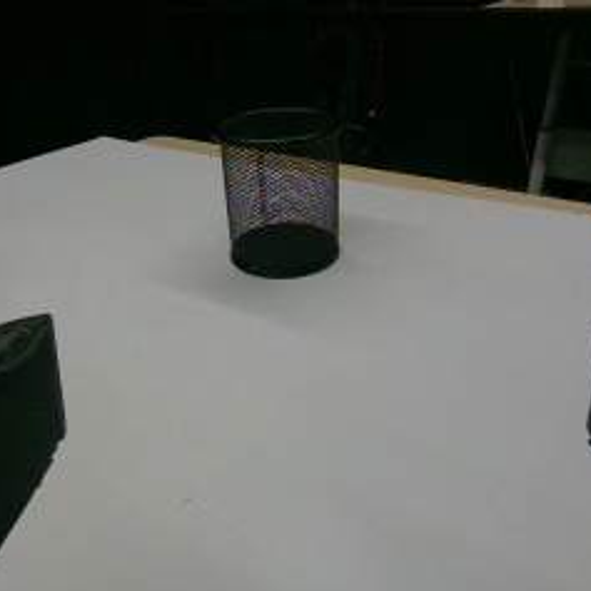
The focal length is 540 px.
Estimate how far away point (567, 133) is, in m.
1.558
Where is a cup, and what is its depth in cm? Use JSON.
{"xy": [283, 190], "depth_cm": 34.9}
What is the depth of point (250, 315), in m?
0.343
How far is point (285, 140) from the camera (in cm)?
33.0
